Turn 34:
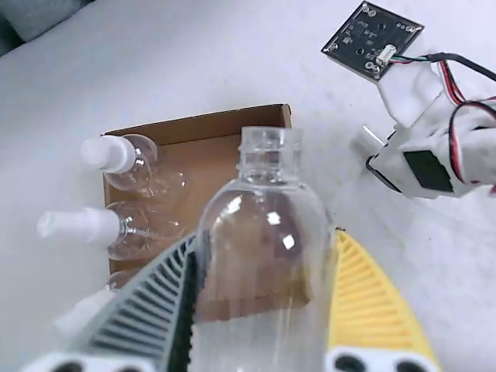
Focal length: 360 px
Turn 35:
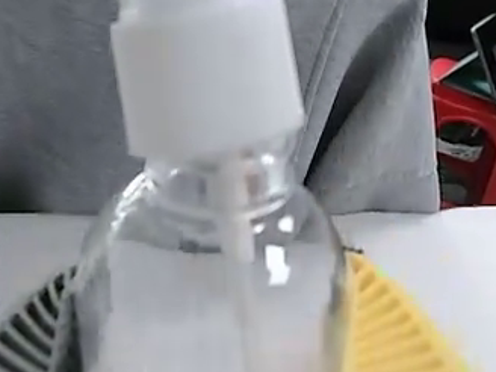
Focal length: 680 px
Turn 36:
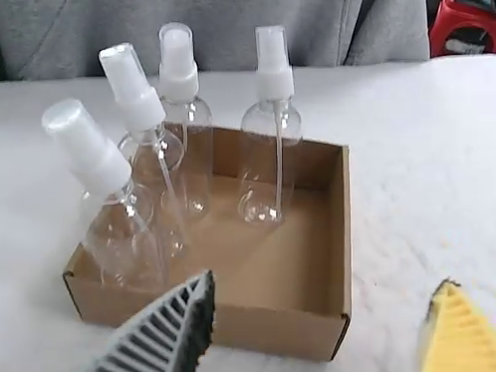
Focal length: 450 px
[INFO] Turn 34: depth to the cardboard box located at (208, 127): 34.0cm
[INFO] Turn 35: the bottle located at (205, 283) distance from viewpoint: 9.4cm
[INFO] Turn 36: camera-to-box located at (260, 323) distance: 26.1cm
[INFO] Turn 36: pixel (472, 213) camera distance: 36.0cm
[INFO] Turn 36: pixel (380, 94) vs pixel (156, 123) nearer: pixel (156, 123)
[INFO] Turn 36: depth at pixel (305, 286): 31.8cm
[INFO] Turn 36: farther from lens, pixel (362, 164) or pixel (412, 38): pixel (412, 38)
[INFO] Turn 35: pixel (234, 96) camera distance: 8.5cm
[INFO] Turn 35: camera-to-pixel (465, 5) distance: 179.7cm
